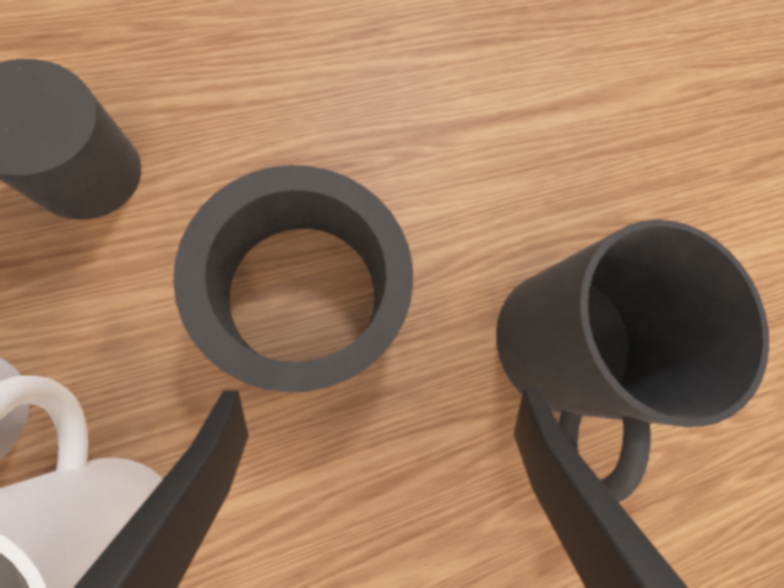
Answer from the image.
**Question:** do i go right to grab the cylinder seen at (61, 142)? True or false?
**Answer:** False.

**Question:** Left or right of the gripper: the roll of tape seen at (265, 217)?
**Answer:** Left, as far as I can tell.

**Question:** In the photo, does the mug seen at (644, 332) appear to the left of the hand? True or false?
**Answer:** False.

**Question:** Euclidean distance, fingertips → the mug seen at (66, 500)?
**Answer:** About 10.8 centimeters straight-line.

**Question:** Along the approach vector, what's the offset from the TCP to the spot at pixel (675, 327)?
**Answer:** Around 7.9 centimeters to go.

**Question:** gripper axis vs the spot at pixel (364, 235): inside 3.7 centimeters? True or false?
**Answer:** True.

